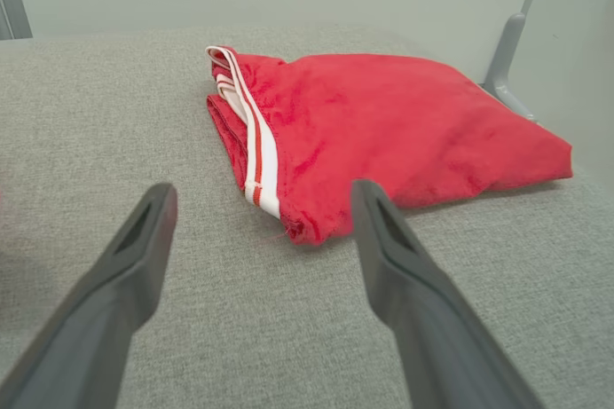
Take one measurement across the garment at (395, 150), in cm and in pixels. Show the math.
Physical span ≈ 21.3 cm
Edge pixels: (223, 142), (570, 160)
Span in the image = √((570 − 223)² + (160 − 142)²) = 347 px
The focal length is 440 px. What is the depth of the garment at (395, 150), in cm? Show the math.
Distance from the camera = focal length × physical span / span in the image = 440 × 21.3 / 347 = 27.0 cm
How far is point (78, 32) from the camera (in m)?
0.765
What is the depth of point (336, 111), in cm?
28.1
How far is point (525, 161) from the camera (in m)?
0.260
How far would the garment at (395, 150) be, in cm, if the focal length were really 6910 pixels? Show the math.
Distance from the camera = focal length × physical span / span in the image = 6910 × 21.3 / 347 = 424.2 cm
